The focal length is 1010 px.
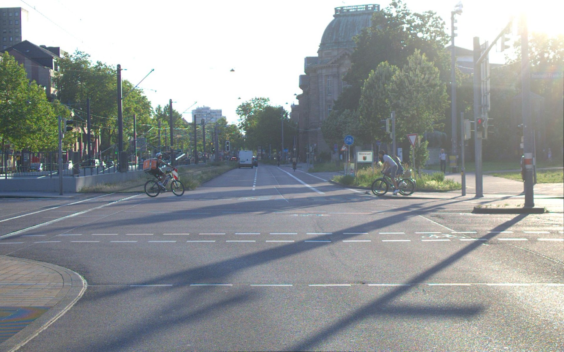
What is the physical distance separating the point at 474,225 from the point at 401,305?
1191 centimetres

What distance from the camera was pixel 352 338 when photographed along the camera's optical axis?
862 cm

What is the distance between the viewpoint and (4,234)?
2084 cm

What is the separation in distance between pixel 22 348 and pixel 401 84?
161 ft

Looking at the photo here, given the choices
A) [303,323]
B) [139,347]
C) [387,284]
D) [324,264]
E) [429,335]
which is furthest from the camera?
[324,264]

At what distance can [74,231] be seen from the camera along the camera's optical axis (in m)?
21.1

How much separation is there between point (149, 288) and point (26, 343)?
3515mm

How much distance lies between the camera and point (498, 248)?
1683 centimetres

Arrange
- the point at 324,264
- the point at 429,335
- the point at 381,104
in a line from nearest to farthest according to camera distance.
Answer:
1. the point at 429,335
2. the point at 324,264
3. the point at 381,104

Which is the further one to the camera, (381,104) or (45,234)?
(381,104)

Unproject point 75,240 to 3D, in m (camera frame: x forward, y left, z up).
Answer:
(18.62, 3.78, -1.26)

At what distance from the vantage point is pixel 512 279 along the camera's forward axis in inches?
500

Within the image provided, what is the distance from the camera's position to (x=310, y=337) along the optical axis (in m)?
8.65

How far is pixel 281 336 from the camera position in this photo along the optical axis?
8600mm

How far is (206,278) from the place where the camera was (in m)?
12.8

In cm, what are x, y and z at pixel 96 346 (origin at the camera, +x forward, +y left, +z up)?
(819, 149, -141)

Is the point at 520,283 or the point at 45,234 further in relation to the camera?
the point at 45,234

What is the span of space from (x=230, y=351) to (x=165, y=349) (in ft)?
1.73

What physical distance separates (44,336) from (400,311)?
3480 mm

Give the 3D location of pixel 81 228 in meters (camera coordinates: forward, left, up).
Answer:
(21.93, 4.32, -1.21)

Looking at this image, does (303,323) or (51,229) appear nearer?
(303,323)

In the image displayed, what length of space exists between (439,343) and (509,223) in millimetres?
15099

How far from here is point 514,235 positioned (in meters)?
19.4
